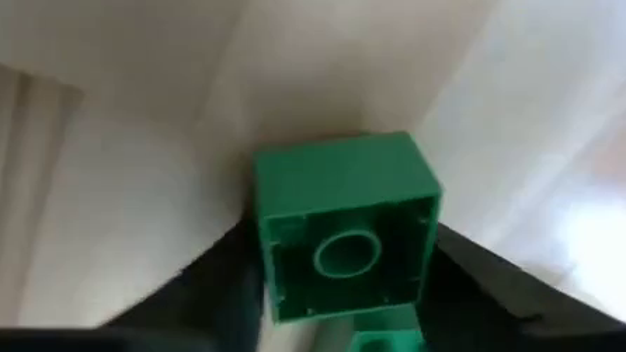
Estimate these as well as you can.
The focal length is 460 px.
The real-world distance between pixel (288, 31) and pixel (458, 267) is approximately 2 inches.
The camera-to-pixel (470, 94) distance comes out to 4 inches.
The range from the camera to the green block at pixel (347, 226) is 3 inches.
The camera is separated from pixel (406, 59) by 4 inches.
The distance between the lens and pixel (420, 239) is 3 inches.
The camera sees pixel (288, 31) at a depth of 3 inches.
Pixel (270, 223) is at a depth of 3 inches.
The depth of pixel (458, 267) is 3 inches.
